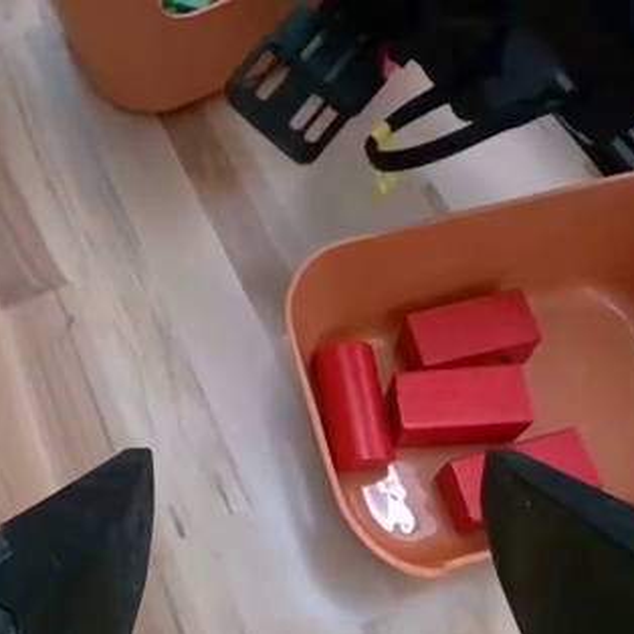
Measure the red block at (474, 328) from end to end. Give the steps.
True size: about 6.7 cm
Opposite edges: (401, 333), (538, 325)
Apparent size = sqrt((538 - 401)^2 + (333 - 325)^2) = 137 px
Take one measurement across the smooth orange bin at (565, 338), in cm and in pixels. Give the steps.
True size: about 13.9 cm
Opposite edges: (529, 198), (602, 477)
Apparent size = sqrt((602 - 529)^2 + (477 - 198)^2) = 288 px
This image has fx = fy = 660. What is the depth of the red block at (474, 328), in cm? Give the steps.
Distance = focal length * true size / apparent size = 660 * 6.7 / 137 = 32.3 cm
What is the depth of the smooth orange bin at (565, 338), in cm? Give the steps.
Distance = focal length * true size / apparent size = 660 * 13.9 / 288 = 31.9 cm
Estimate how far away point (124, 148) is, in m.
0.419
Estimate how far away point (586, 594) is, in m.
0.076
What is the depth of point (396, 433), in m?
0.315
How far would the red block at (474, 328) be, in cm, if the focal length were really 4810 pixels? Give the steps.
Distance = focal length * true size / apparent size = 4810 * 6.7 / 137 = 235.2 cm
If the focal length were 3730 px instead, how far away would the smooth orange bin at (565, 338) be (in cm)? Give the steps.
Distance = focal length * true size / apparent size = 3730 * 13.9 / 288 = 180.0 cm
